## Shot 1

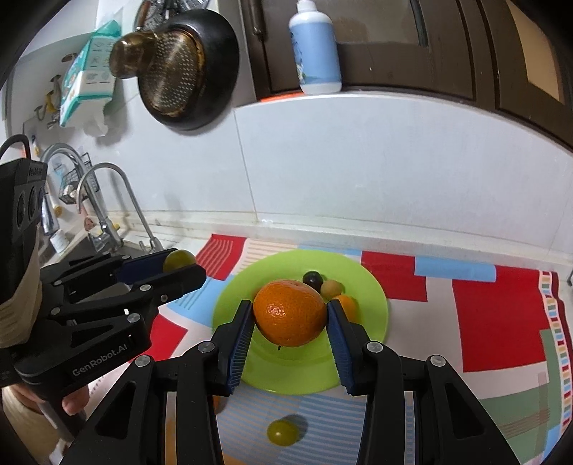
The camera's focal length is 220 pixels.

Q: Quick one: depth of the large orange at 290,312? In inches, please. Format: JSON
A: {"result_in": 4.1}
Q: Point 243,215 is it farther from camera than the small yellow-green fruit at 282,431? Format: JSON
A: {"result": true}
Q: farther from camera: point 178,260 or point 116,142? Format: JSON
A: {"result": "point 116,142"}
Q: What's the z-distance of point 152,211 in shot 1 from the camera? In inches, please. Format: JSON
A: {"result_in": 19.8}
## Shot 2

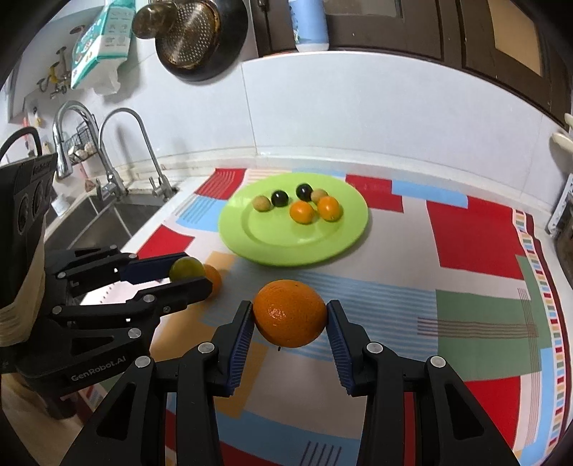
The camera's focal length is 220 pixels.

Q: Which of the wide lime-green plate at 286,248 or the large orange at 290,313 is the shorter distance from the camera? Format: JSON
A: {"result": "large orange"}
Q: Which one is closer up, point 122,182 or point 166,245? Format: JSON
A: {"result": "point 166,245"}
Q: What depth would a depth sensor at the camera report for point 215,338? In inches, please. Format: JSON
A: {"result_in": 3.3}
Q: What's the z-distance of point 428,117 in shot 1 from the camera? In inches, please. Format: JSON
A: {"result_in": 7.8}
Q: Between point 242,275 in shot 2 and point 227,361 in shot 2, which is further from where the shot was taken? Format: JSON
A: {"result": "point 242,275 in shot 2"}
